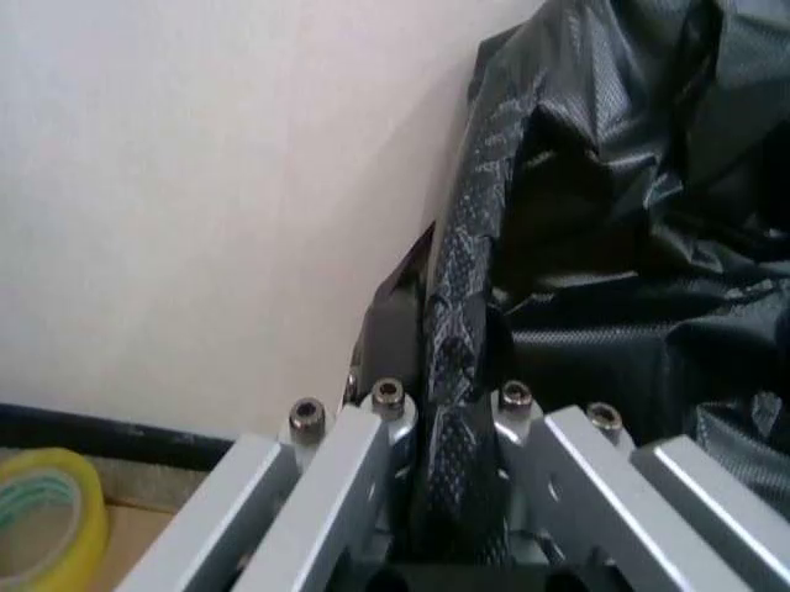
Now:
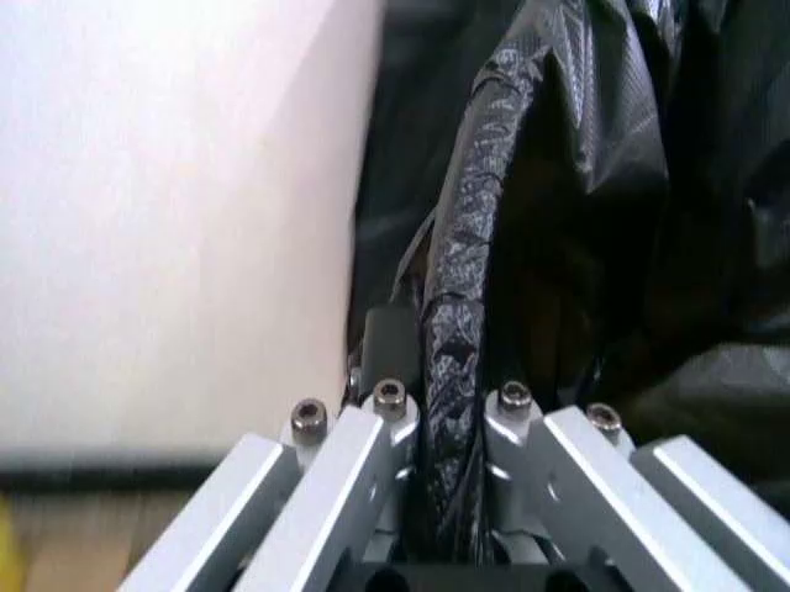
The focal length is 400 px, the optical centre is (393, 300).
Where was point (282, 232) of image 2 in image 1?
[369, 251]
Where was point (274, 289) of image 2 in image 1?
[353, 294]
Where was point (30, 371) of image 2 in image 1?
[143, 309]
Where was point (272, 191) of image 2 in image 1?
[367, 217]
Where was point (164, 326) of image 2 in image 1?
[256, 301]
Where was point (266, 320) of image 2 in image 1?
[341, 317]
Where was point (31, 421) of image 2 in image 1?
[137, 345]
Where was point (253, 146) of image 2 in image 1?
[359, 176]
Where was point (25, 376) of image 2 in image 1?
[138, 311]
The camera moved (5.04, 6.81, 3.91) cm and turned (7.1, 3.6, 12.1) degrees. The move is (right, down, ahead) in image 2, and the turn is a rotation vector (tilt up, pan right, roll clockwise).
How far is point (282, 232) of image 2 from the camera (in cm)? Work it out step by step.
In image 1: (369, 251)
Lens distortion: small, but non-square pixels can throw off triangulation
Depth: about 36.4 cm
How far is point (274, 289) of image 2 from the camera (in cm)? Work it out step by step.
In image 1: (353, 294)
Lens distortion: small
With the camera's turn undone = (353, 294) rotated by (-7.1, -3.6, -12.1) degrees = (332, 355)
Shift in y = 355 - 289 = 66 px
Pixels from centre = 355 - 300 = 55 px
Depth = (focal length * move down - pixels from centre * move ahead) / shift = (400 * 6.81 - 55 * 3.91) / 66 = (2724 - 215.05) / 66 = 2508.95 / 66 = 38.0 cm
